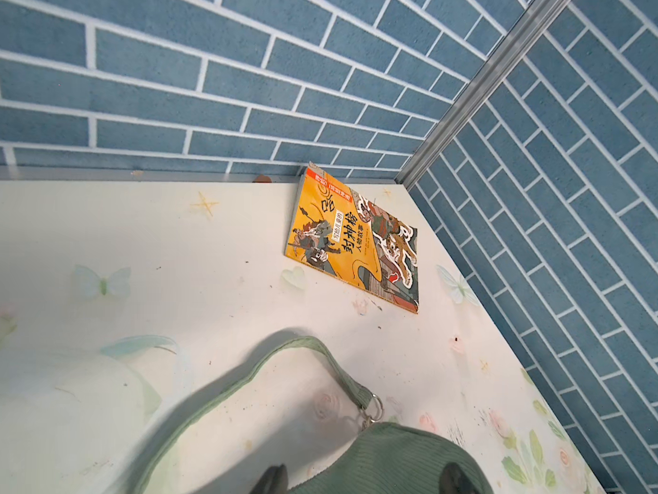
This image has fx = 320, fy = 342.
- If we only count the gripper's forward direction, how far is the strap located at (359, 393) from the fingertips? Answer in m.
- The strap located at (359, 393) lies ahead of the gripper tips, along the gripper axis, by 0.220 m.
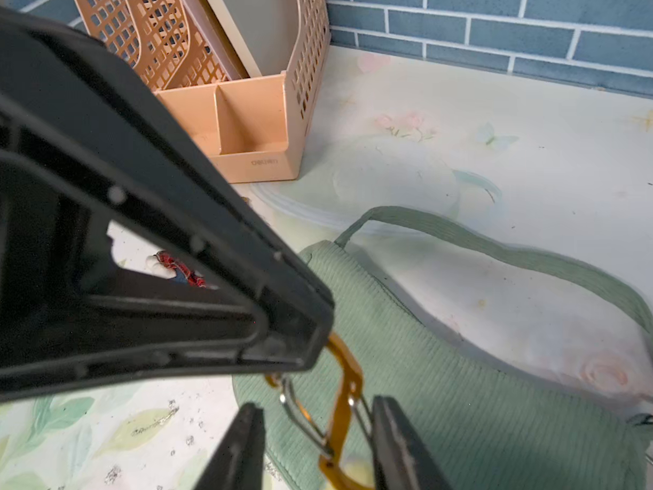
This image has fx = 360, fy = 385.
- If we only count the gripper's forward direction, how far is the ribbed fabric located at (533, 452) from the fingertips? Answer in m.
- The ribbed fabric located at (533, 452) lies ahead of the gripper tips, along the gripper axis, by 0.078 m.
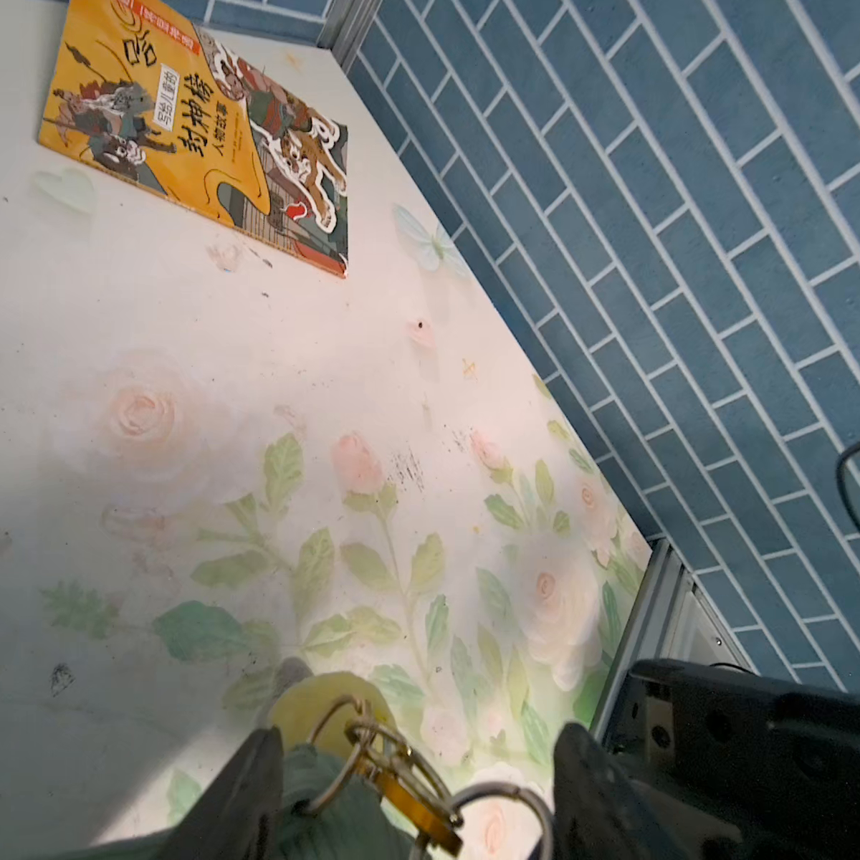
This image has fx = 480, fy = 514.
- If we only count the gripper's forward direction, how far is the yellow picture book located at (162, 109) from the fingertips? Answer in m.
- The yellow picture book located at (162, 109) lies ahead of the gripper tips, along the gripper axis, by 0.378 m.
